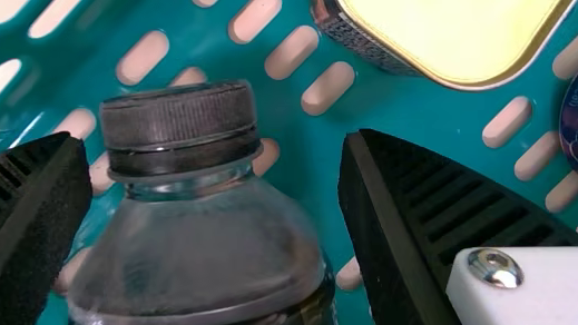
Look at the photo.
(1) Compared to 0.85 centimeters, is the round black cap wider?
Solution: Yes
